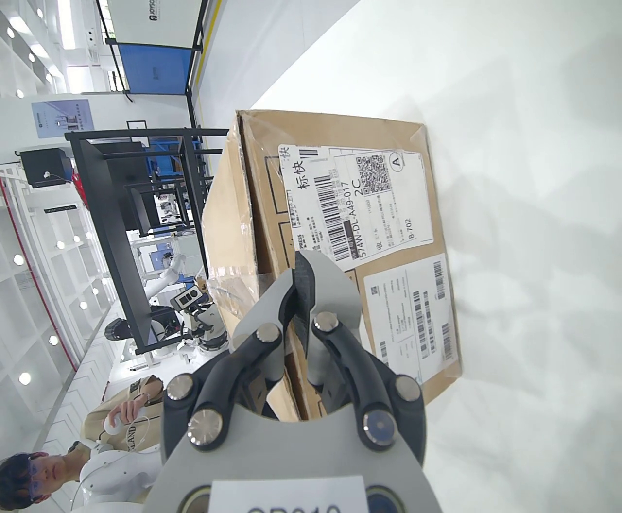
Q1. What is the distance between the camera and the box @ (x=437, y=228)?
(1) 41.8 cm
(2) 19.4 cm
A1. (2) 19.4 cm

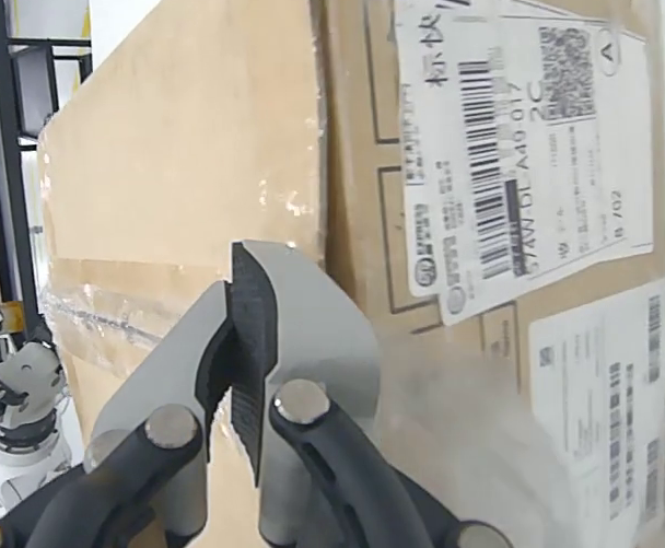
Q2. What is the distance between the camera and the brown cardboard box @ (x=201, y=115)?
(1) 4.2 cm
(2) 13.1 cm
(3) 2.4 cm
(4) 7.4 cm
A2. (2) 13.1 cm

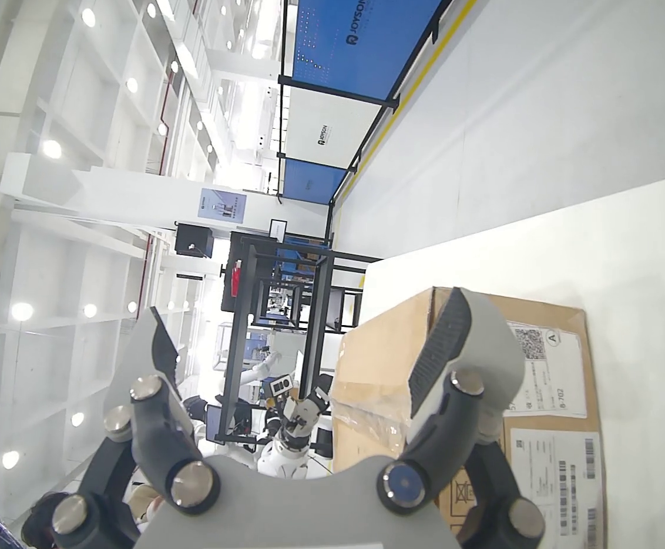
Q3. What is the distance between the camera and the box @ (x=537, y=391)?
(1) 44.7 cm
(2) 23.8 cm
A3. (2) 23.8 cm

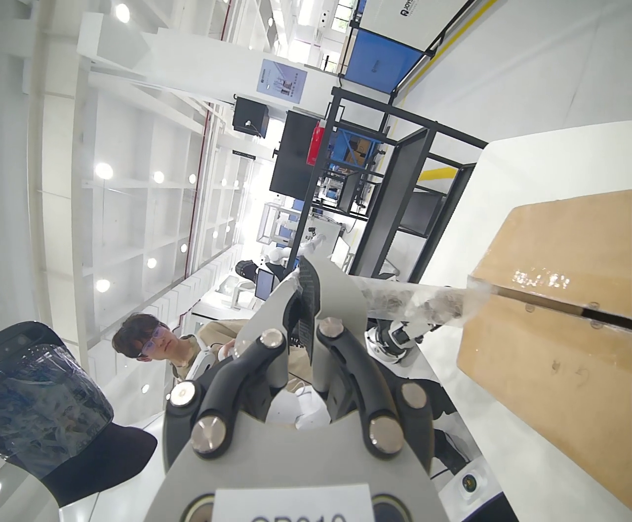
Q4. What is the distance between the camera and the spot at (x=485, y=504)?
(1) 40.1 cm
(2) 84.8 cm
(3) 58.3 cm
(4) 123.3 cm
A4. (3) 58.3 cm

